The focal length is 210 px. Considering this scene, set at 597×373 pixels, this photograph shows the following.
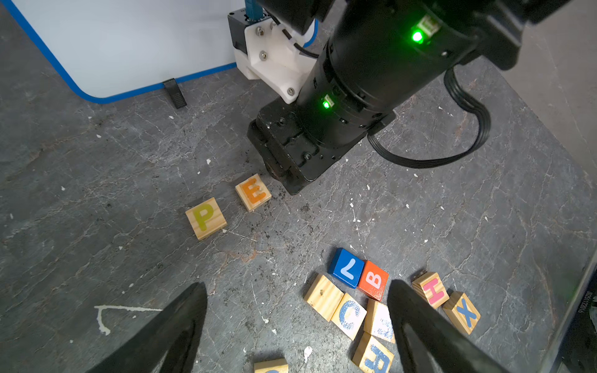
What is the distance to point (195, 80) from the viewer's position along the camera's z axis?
27.2 cm

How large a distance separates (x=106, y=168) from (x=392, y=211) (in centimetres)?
33.6

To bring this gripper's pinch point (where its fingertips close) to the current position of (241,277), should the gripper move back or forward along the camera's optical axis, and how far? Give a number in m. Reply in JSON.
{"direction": "forward", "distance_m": 0.118}

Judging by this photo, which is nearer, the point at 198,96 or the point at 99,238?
the point at 99,238

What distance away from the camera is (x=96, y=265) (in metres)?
0.19

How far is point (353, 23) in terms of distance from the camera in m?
0.10

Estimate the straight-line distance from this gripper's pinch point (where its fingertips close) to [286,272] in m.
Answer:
0.14

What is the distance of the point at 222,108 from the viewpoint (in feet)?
0.88

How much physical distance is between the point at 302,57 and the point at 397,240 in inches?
9.05

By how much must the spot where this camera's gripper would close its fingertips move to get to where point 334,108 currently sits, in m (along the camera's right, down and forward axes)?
(0.022, -0.090, 0.032)

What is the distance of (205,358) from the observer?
18.6 centimetres

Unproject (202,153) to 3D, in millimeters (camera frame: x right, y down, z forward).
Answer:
(-111, -27, 245)

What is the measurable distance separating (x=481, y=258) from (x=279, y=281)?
28.4 centimetres

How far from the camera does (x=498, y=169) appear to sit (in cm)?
35.8

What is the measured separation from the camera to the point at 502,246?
0.31 m

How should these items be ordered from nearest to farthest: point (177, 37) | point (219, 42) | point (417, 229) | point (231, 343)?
1. point (231, 343)
2. point (177, 37)
3. point (219, 42)
4. point (417, 229)

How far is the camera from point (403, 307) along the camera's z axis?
84 millimetres

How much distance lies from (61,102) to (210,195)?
0.18 metres

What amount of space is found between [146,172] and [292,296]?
0.20 m

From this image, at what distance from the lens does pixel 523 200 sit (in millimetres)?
347

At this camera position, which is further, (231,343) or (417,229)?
(417,229)

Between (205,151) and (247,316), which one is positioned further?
(205,151)

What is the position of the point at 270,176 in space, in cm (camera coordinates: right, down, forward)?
(-3.3, -0.2, 25.5)

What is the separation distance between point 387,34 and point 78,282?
0.28 m

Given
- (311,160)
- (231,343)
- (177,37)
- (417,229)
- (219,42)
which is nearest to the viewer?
(311,160)

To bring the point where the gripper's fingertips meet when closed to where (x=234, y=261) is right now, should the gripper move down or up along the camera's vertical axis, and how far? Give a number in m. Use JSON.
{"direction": "down", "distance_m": 0.030}

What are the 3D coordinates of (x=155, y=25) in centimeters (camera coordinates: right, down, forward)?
(-14.1, -14.1, 20.6)
